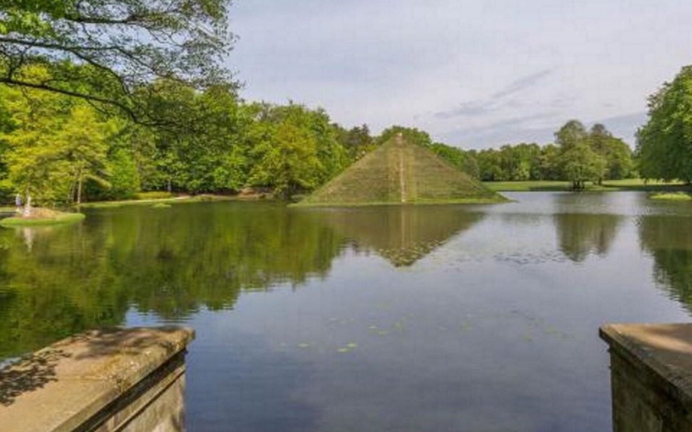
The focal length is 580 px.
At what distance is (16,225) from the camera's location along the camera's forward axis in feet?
136

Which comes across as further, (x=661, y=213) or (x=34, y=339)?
(x=661, y=213)

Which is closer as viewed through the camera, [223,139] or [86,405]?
[86,405]

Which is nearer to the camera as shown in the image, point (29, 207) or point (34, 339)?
point (34, 339)

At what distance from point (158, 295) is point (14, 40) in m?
8.74

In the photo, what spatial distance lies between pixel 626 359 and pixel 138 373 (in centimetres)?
411

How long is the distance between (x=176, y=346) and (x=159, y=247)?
2323cm

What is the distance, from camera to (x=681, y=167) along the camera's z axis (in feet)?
244

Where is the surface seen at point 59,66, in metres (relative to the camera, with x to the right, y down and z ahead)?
(-5.00, -2.62, 10.34)

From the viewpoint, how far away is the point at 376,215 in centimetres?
4915

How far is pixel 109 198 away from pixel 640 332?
73.9 meters

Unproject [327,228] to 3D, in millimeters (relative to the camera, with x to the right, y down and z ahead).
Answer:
(-1082, 783, 36294)

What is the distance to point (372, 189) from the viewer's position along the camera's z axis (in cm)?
6783

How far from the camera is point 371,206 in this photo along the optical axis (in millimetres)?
62618

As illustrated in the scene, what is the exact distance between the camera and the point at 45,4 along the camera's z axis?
6.51 metres

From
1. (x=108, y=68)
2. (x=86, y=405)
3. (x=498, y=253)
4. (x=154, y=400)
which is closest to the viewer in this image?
(x=86, y=405)

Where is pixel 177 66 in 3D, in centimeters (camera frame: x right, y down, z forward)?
(-322, -289, 1126)

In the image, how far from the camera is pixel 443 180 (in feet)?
224

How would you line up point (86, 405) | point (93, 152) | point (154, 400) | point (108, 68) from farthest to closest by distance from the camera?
point (93, 152)
point (108, 68)
point (154, 400)
point (86, 405)

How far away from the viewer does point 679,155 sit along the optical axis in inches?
2959

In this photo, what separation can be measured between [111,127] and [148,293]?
5.16m

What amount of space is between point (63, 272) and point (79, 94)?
12634mm

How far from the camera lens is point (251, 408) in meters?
8.84
